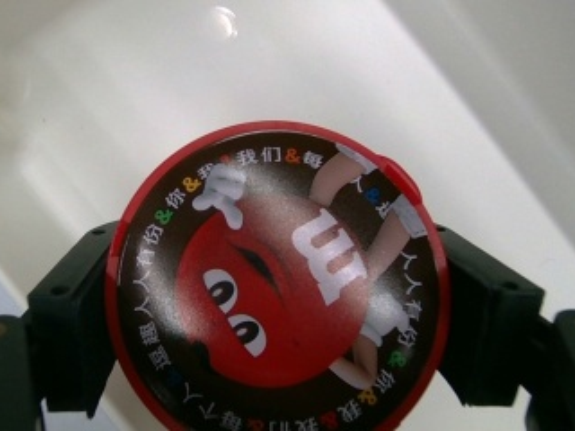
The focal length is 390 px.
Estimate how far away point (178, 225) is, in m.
0.075
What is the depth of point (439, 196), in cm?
16.3
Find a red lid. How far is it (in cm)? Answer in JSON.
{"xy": [277, 282], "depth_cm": 7.4}
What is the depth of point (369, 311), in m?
0.073
